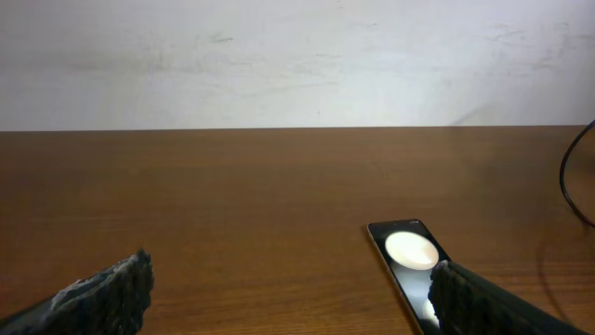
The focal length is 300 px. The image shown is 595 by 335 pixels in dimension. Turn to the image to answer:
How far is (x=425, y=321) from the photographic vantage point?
0.260m

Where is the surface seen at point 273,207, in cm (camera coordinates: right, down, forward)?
(-3.2, 5.1, 39.7)

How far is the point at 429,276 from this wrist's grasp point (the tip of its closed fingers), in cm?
25.5

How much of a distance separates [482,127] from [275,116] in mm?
460

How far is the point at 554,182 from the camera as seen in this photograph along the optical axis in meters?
0.475

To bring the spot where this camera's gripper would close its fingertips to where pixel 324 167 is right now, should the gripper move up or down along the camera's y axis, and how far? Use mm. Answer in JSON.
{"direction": "up", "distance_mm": 36}

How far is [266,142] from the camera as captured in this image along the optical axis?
0.559 metres

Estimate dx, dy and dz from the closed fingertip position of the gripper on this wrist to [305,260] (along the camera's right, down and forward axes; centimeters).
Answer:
(0.9, 6.3, 22.4)

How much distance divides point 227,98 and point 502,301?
56.5 centimetres

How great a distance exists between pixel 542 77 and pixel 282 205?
636mm

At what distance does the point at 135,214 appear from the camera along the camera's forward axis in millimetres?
372

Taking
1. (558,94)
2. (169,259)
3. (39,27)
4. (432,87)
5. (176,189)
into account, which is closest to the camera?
(169,259)

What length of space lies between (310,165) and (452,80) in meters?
0.363

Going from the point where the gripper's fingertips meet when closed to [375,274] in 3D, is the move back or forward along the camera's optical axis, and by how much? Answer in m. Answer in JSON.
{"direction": "forward", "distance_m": 0.211}

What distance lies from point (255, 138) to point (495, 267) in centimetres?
42.0

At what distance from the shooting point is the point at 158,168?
0.467 metres

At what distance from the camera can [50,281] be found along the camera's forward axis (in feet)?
0.931

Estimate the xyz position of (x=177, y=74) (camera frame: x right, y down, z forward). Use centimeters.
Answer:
(-21.9, -16.9, 54.5)

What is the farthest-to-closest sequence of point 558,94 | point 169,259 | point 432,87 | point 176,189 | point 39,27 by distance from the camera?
point 558,94 > point 432,87 > point 39,27 > point 176,189 > point 169,259

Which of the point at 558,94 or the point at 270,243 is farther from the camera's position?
the point at 558,94

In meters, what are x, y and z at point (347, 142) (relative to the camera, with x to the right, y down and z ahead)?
(0.093, -0.048, 0.572)

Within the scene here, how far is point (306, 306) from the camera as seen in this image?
0.273 m

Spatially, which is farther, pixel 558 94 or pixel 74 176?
pixel 558 94

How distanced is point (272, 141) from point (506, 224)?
1.252 feet

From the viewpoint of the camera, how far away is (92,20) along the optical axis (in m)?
0.486

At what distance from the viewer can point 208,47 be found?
52.7cm
